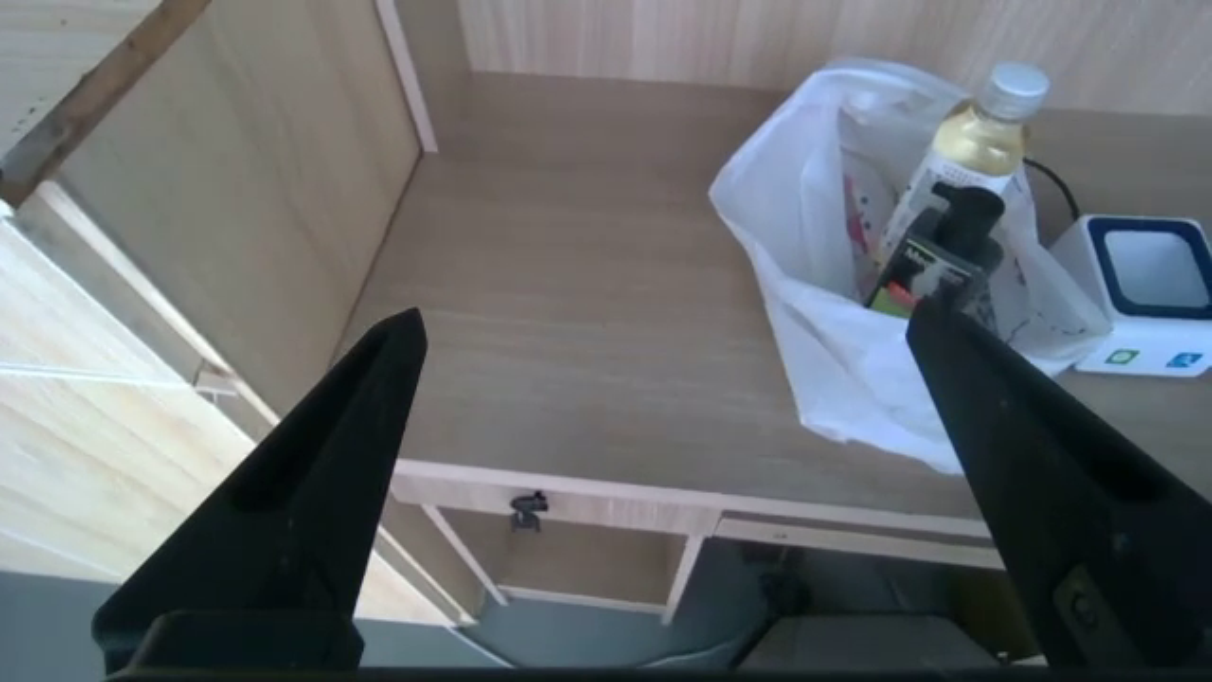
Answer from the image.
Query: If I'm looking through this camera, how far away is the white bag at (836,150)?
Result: Depth: 53.8 cm.
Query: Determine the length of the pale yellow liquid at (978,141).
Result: It's about 5.4 cm long.
